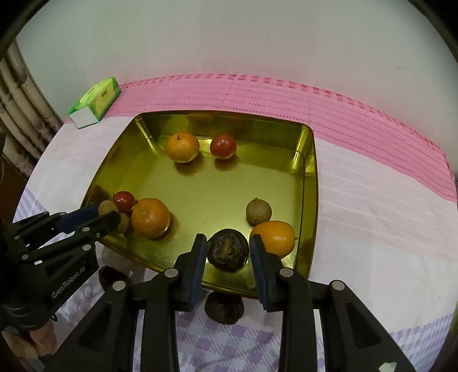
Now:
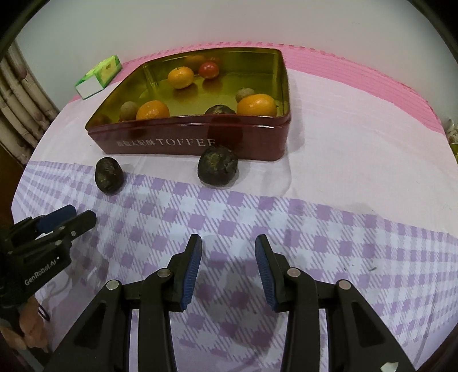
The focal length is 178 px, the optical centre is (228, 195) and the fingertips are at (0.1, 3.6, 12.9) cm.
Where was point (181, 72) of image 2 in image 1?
[184, 143]
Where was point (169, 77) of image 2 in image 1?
[169, 148]
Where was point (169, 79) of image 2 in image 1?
[170, 150]
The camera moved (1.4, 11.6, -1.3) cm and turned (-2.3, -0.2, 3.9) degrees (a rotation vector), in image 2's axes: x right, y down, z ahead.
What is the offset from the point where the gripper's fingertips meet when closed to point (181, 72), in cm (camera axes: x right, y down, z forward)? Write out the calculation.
In image 1: (184, 143)
Lens distortion: too large to triangulate
Estimated depth ≈ 20.8 cm
Right of the camera ≈ -6.9 cm
Down from the camera ≈ -18.1 cm
Offset = (right, down, depth) - fingertips = (-6.9, -18.1, 20.8) - (0.1, 3.6, 12.9) = (-7.0, -21.7, 7.9) cm
Between the fingers? no
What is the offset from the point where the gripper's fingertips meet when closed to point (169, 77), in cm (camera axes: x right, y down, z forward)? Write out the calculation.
In image 1: (169, 148)
Lens distortion: too large to triangulate
Estimated depth ≈ 21.3 cm
Right of the camera ≈ -8.8 cm
Down from the camera ≈ -17.7 cm
Offset = (right, down, depth) - fingertips = (-8.8, -17.7, 21.3) - (0.1, 3.6, 12.9) = (-8.9, -21.3, 8.4) cm
Between the fingers? no
